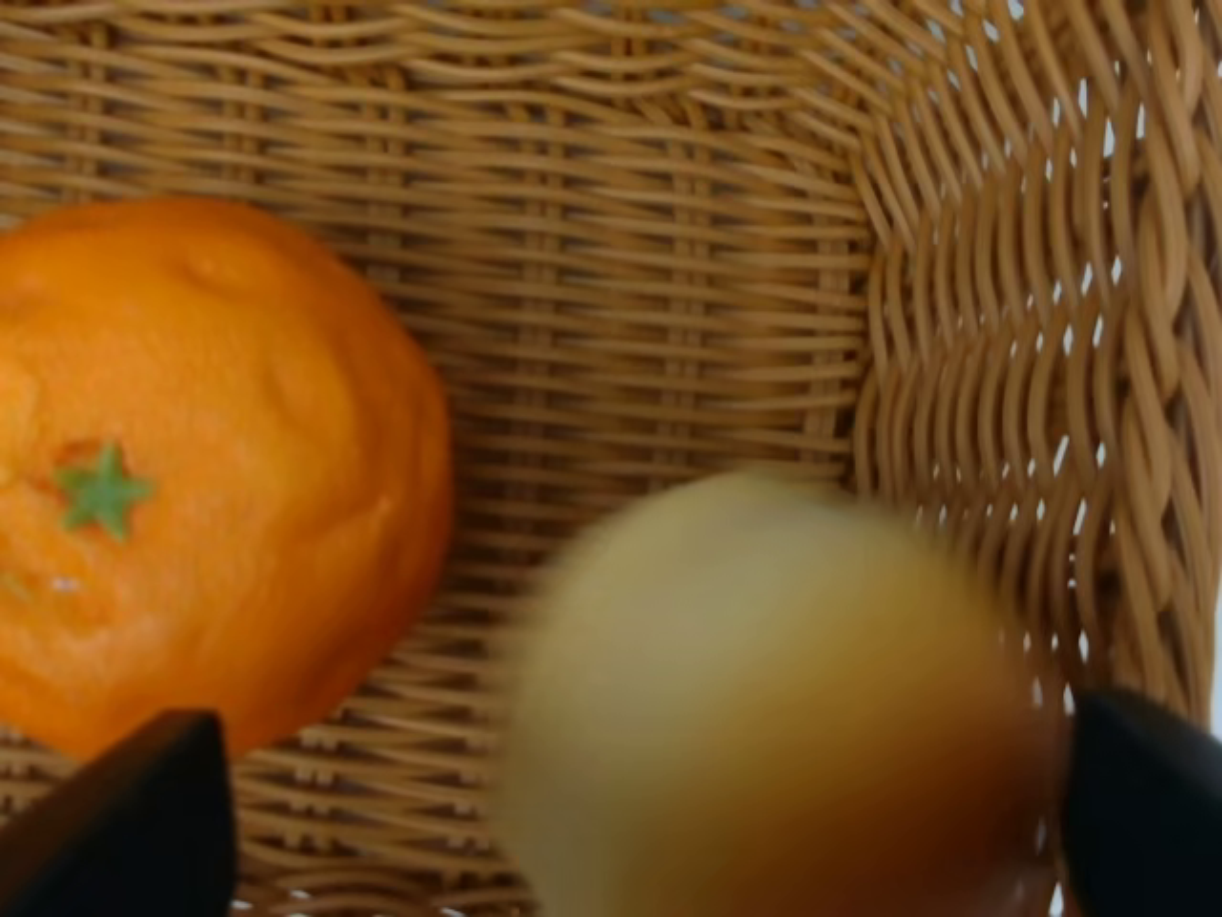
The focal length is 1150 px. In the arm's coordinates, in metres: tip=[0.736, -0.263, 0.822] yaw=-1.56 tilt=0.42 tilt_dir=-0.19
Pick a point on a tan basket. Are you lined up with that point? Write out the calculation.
Tan basket: pixel (625, 287)
Spot straight below the gripper: (636, 734)
Gap right in the picture ≈ 0.007 m
Gap up in the picture ≈ 0.065 m
Picture right, in the arm's axes = (cos(yaw), sin(yaw)) = (cos(-1.56), sin(-1.56)) = (0.011, -1.000)
Picture up, in the arm's axes = (-sin(yaw), cos(yaw)) = (1.000, 0.011)
Move = gap right × picture right + gap up × picture up = 0.007 × (0.011, -1.000) + 0.065 × (1.000, 0.011) = (0.065, -0.006) m
Target = tip + move = (0.736, -0.263) + (0.065, -0.006) = (0.801, -0.269) m
Length of the move = √(0.065² + (-0.006)²) = 0.065 m
Lined up (within 0.02 m)? 0.065 ≥ 0.02, so no
